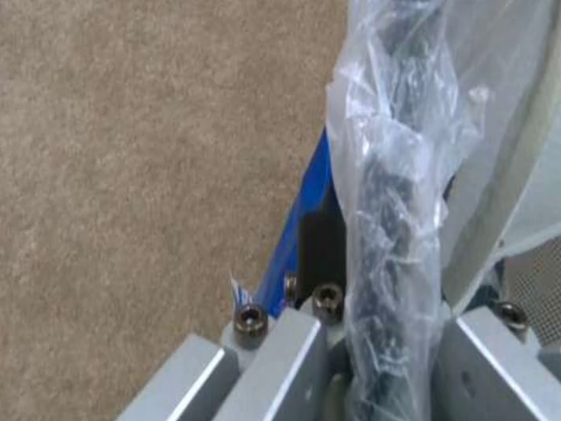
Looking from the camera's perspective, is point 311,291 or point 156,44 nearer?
point 311,291

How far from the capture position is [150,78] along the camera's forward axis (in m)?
0.438

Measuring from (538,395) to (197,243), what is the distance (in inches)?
13.72

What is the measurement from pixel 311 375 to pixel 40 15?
50.9cm

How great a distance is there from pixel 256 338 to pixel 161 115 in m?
0.366

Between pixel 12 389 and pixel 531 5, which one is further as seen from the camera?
pixel 12 389

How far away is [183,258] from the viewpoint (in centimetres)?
38.4

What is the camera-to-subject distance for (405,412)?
0.085 m

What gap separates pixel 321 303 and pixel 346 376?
0.015 metres

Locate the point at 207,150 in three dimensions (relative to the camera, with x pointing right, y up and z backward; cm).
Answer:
(-7.6, 4.8, -41.5)

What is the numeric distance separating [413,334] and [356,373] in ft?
0.048

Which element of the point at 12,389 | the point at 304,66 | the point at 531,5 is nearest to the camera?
the point at 531,5

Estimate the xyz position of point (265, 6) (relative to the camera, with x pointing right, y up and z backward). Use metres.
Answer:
(-0.016, 0.183, -0.463)

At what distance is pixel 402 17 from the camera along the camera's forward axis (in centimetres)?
8.6

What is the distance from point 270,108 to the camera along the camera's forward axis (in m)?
0.428

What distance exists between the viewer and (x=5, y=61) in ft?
1.457

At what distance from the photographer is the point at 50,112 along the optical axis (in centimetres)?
42.7

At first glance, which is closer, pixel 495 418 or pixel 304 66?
pixel 495 418

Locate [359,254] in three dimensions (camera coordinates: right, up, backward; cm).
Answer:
(1.8, -0.7, -8.8)

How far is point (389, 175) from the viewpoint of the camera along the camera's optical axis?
85 millimetres

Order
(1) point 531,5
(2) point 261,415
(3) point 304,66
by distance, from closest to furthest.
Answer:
(2) point 261,415 → (1) point 531,5 → (3) point 304,66

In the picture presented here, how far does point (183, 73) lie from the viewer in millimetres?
440

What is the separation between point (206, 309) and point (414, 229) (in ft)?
1.016
